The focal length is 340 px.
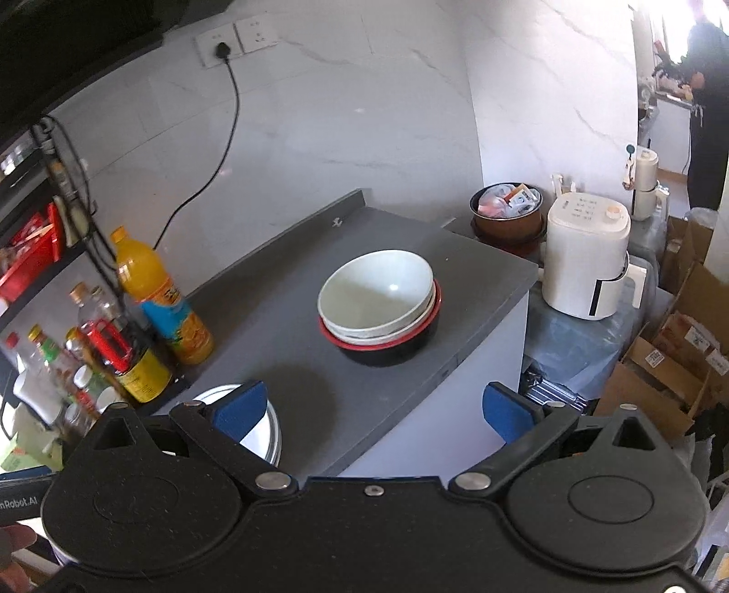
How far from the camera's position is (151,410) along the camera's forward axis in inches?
18.80

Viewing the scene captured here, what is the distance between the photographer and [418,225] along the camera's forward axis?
70.7 cm

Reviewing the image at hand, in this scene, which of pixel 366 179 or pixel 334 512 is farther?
pixel 366 179

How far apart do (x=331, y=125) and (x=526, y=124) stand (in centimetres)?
61.0

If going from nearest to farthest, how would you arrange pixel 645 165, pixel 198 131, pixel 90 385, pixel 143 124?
pixel 90 385, pixel 143 124, pixel 198 131, pixel 645 165

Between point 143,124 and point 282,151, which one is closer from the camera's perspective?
point 143,124

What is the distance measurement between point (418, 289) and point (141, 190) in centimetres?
54.4

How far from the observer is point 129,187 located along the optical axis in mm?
491

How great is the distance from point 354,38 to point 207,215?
55.1 centimetres

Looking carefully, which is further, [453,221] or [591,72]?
[453,221]

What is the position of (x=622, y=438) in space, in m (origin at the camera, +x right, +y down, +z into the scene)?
(0.068, 0.038, 0.070)

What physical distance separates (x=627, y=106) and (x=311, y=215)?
88.1 cm

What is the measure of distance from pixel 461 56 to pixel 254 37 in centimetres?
68.4

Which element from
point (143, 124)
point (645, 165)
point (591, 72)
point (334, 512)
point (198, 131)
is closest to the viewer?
point (334, 512)

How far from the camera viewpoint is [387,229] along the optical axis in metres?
0.73

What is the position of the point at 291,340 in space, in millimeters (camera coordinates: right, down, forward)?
(-135, 62, 537)

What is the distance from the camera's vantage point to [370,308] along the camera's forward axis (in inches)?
18.77

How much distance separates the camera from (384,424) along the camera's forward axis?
396mm

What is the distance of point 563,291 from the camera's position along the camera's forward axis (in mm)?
685

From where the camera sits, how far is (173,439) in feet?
0.24

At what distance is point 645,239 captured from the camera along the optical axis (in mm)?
822

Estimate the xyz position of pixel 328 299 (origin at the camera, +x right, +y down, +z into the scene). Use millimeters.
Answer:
(-62, -4, 442)

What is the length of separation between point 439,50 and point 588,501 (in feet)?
3.63
